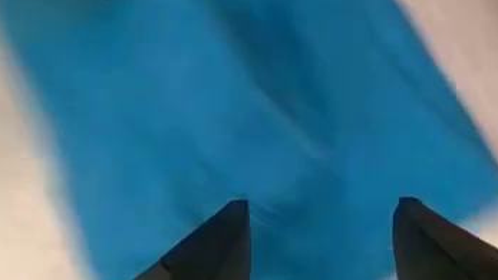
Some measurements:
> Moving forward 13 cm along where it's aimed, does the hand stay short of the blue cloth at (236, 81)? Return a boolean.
false
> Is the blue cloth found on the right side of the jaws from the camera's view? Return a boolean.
false
